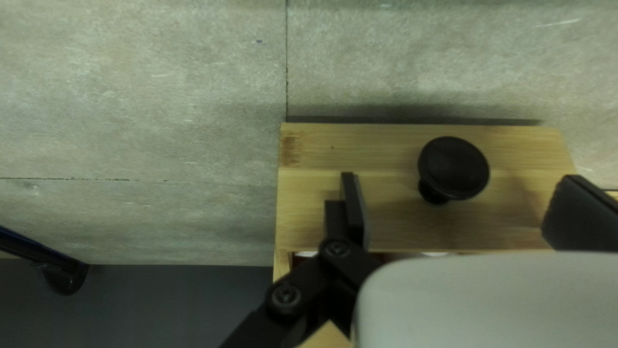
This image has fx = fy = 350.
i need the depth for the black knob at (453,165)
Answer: approximately 16.3 cm
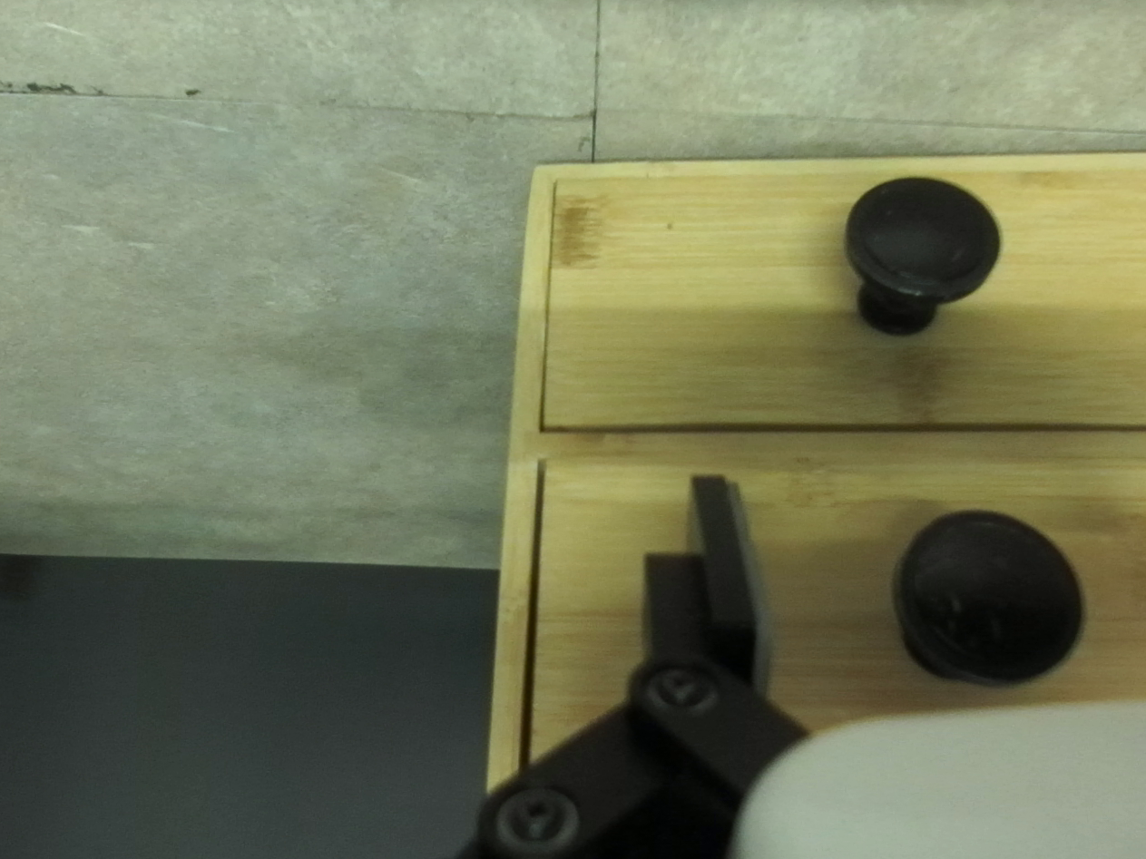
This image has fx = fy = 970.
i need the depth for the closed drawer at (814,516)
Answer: approximately 19.7 cm
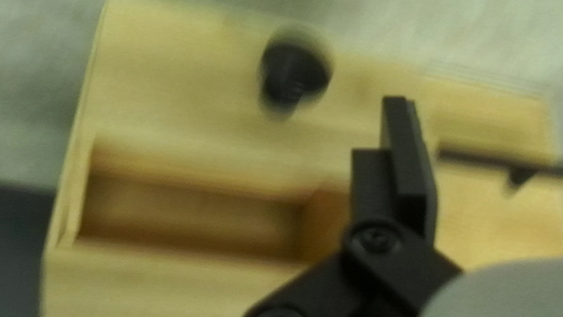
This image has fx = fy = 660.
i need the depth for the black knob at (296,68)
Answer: approximately 27.2 cm
